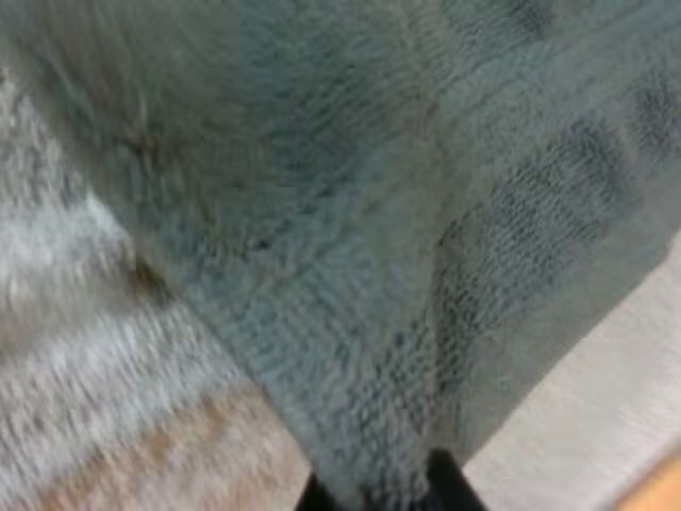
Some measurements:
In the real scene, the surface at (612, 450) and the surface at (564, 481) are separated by two centimetres, point to point.
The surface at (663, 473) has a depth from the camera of twenty-three centimetres.
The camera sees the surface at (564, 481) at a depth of twenty-one centimetres.
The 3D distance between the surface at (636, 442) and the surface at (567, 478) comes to three centimetres.
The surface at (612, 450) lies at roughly twenty-two centimetres from the camera.
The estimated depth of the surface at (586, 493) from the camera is twenty-two centimetres.
